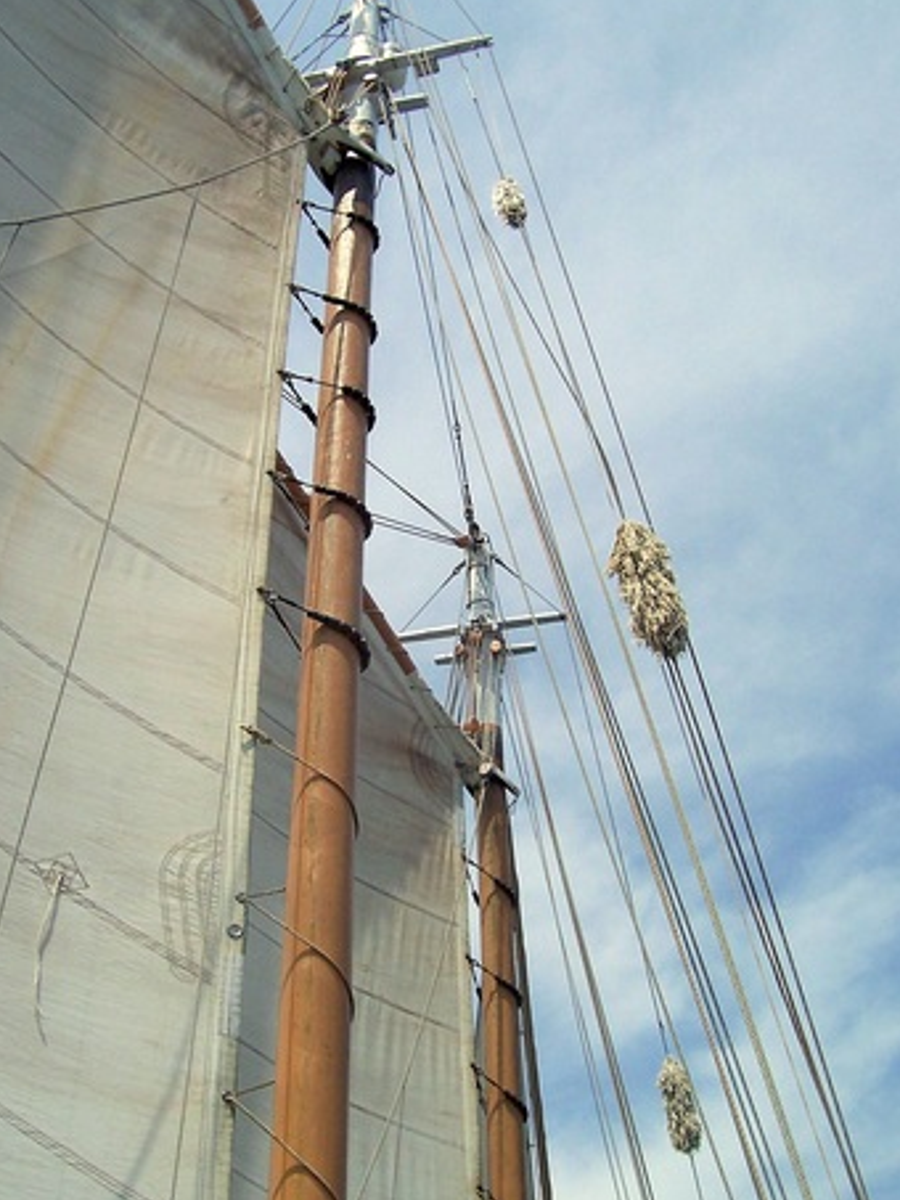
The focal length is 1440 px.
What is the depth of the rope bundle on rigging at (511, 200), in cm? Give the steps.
Endpoints: (503, 178), (516, 230)
Actual size ≈ 40.2 cm
Apparent size = √((516 - 503)² + (230 - 178)²) = 54 px
Depth = focal length × actual size / apparent size = 1440 × 40.2 / 54 = 1072.0 cm
